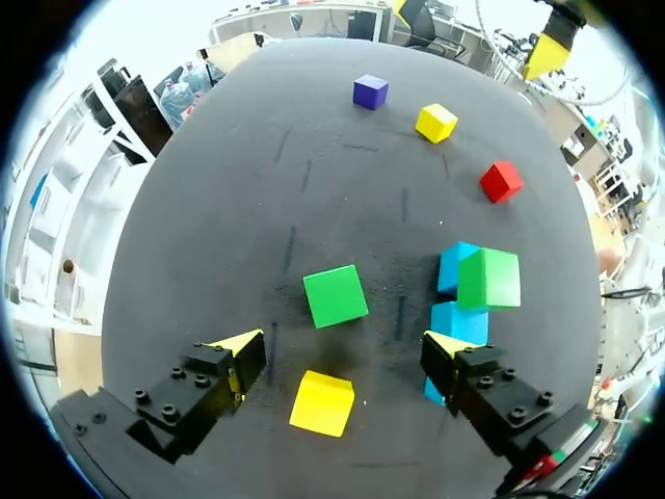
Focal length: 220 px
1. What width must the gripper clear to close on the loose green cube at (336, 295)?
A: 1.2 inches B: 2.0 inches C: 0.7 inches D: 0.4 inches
A
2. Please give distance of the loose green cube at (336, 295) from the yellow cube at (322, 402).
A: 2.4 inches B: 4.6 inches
A
